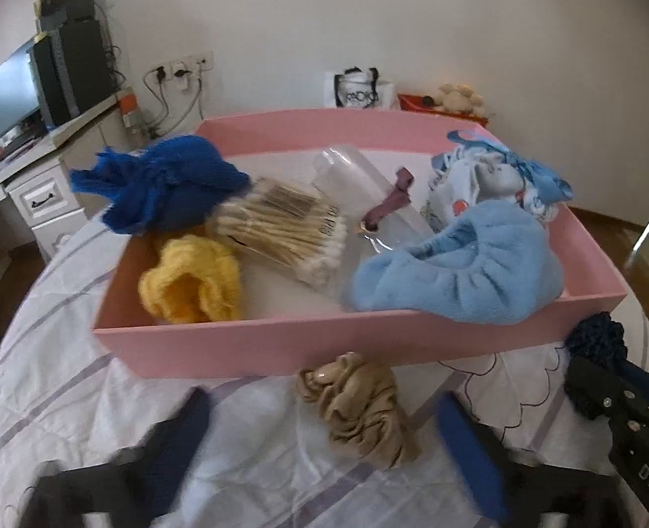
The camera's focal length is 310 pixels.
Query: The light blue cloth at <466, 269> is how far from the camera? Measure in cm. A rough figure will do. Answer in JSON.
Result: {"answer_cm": 15}
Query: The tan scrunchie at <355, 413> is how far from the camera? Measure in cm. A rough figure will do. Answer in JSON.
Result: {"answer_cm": 13}
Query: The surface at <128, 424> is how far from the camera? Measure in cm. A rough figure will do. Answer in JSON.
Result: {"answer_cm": 15}
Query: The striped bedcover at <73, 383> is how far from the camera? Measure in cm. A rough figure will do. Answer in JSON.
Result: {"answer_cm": 16}
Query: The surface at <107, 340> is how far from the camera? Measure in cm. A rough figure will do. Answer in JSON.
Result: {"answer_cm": 14}
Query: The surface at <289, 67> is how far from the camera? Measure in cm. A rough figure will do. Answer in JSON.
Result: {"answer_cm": 126}
